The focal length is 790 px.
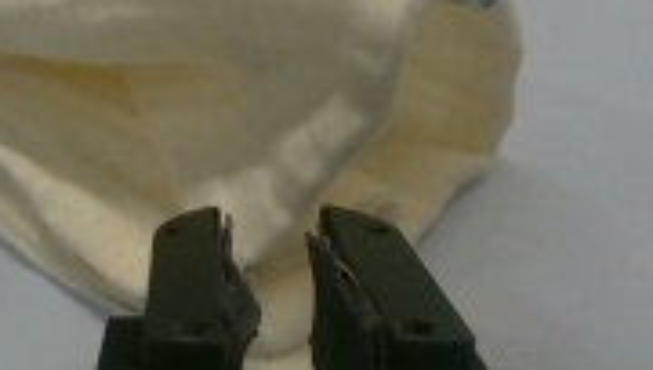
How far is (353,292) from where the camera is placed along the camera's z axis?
8.4 centimetres

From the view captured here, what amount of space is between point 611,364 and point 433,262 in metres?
0.035

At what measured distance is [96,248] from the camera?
0.141 meters

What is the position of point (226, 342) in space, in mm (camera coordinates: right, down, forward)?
(-10, 15, 76)

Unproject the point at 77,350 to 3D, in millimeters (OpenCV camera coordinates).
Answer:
(-48, 32, 147)

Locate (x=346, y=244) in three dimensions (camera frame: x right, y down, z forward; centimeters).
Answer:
(0.2, 0.7, 9.2)

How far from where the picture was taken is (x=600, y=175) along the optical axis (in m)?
0.170

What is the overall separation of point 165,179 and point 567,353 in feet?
0.258

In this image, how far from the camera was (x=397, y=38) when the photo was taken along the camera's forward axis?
0.312 ft

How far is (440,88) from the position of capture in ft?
0.469

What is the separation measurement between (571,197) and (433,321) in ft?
0.324

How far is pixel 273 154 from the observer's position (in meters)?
0.120

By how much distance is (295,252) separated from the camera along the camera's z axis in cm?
13.0

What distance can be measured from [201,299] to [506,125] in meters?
0.091

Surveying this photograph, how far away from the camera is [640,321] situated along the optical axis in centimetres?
15.0

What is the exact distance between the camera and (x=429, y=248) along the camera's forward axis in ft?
0.526

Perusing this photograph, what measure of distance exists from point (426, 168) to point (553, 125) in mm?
42
